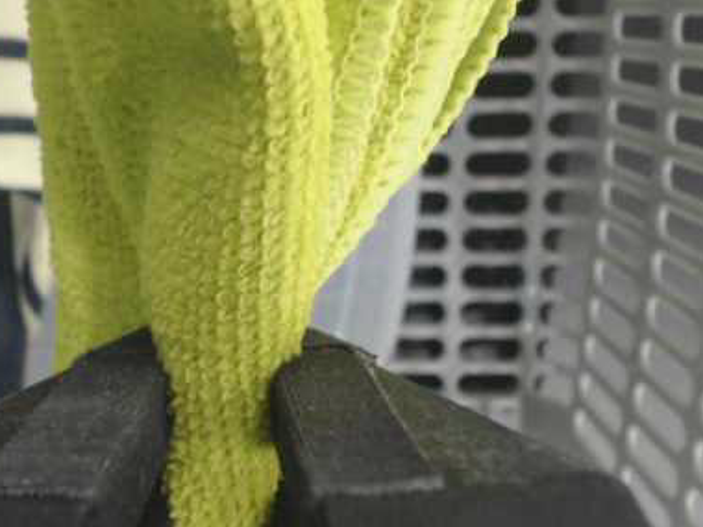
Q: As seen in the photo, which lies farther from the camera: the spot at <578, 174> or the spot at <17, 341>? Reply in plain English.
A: Between the spot at <17, 341> and the spot at <578, 174>, the one that lies farther from the camera is the spot at <578, 174>.
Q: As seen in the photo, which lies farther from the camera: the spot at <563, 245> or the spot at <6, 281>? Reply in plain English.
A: Between the spot at <6, 281> and the spot at <563, 245>, the one that lies farther from the camera is the spot at <563, 245>.
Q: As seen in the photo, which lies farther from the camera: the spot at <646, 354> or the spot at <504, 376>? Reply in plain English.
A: Between the spot at <504, 376> and the spot at <646, 354>, the one that lies farther from the camera is the spot at <504, 376>.
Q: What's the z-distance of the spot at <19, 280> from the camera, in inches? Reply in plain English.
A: From the viewpoint of this photo, the spot at <19, 280> is 13.0 in away.
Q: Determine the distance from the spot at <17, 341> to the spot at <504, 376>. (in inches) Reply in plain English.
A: Straight-line distance, the spot at <17, 341> to the spot at <504, 376>: 7.7 in.
